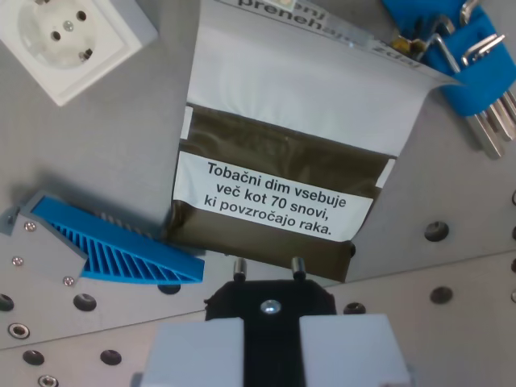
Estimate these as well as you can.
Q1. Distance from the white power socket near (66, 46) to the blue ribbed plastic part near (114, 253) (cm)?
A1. roughly 13.6 cm

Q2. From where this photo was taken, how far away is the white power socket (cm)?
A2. roughly 27.4 cm

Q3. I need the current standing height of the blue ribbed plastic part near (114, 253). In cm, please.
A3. roughly 3.5 cm

